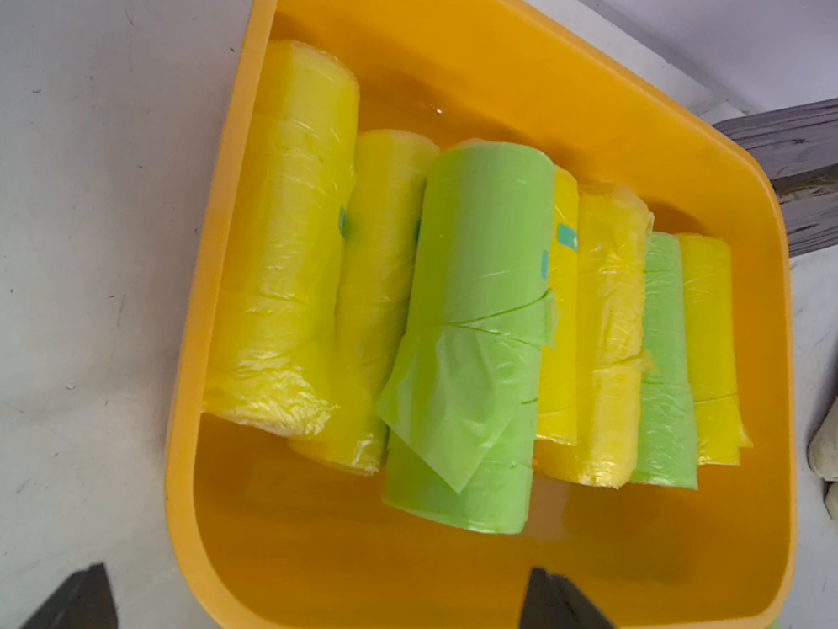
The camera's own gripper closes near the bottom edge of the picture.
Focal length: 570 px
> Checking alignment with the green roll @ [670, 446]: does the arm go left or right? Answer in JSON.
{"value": "right"}
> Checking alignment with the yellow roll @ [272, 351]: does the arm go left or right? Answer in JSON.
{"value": "left"}
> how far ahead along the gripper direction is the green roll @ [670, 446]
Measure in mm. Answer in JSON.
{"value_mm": 168}
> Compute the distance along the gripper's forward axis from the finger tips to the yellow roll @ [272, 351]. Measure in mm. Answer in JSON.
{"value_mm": 99}
